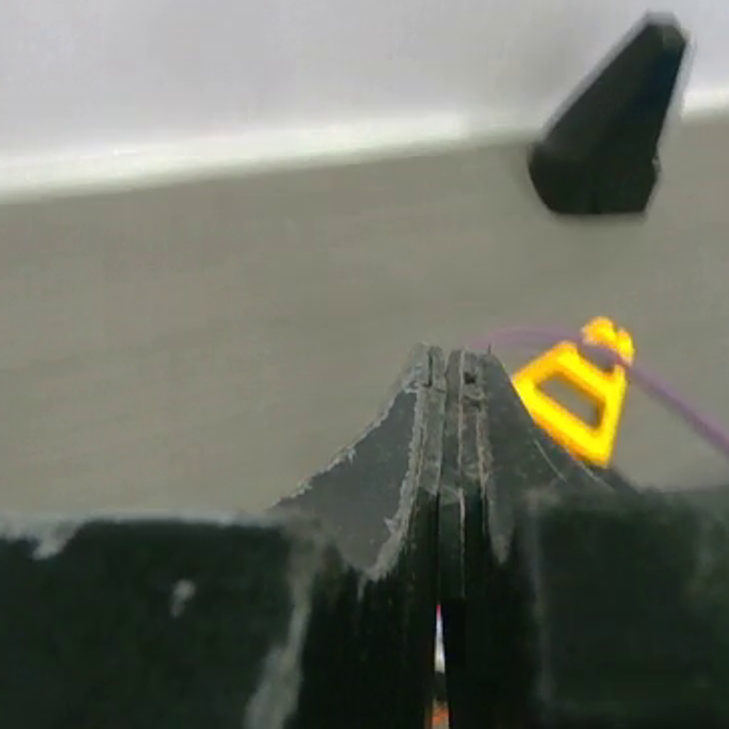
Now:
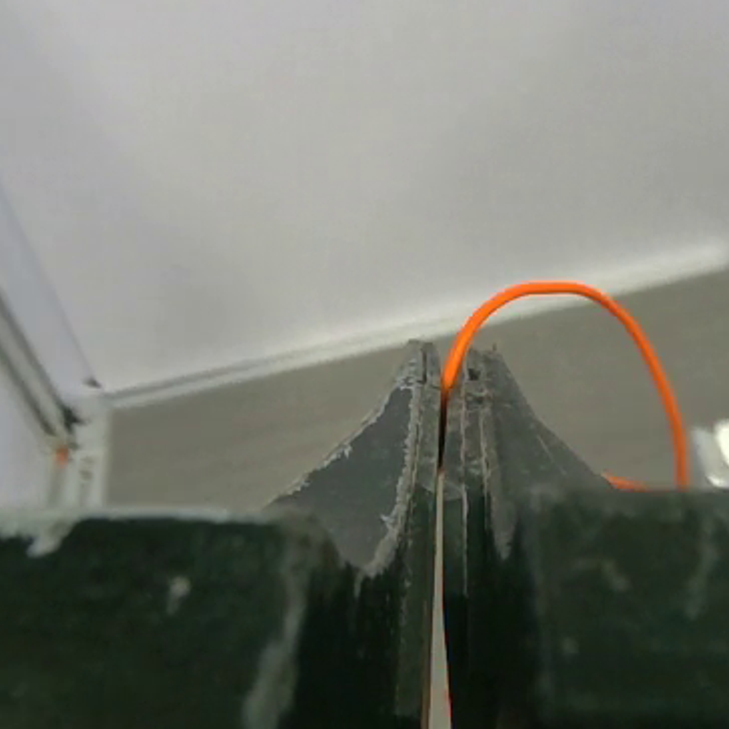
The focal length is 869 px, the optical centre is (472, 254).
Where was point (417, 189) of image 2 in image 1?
[138, 6]
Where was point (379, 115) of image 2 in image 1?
out of view
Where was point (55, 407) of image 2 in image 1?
out of view
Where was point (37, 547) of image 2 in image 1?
on the gripper
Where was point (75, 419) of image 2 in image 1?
out of view
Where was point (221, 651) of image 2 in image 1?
on the gripper
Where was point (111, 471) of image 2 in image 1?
out of view
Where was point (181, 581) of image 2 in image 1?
on the gripper
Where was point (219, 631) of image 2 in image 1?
on the gripper
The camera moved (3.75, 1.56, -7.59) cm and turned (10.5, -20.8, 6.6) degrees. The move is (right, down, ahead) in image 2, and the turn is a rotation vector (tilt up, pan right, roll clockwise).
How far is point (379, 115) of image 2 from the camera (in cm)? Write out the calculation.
Match in image 1: out of view, so can't triangulate
Depth ≈ 73.1 cm
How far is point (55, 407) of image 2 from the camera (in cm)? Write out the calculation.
Match in image 1: out of view, so can't triangulate
Depth ≈ 81.8 cm
